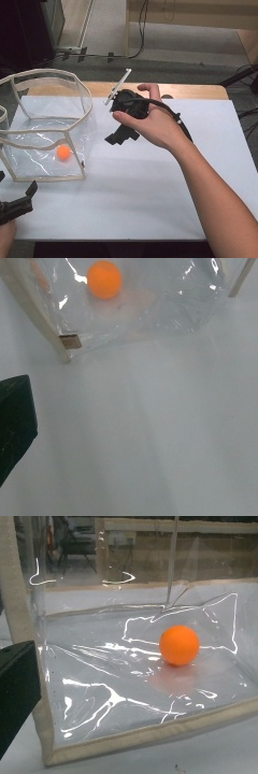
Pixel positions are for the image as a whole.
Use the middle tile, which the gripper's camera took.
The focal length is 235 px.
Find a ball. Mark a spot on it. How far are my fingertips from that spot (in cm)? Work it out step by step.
Where the fingertips would meet: at (152, 400), depth ~ 11.2 cm
Ball: at (104, 279), depth ~ 26.8 cm
Forward = object depth - fingertip depth = 26.8 - 11.2 = 15.6 cm
Right of the fingertips ~ -4.2 cm
Down from the fingertips ~ -12.9 cm
Distance = sqrt(forward**2 + right**2 + down**2) = sqrt(15.6**2 + (-4.2)**2 + (-12.9)**2) = 20.7 cm
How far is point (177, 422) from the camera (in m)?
0.265
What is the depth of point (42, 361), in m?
0.277
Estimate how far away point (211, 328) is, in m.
0.284
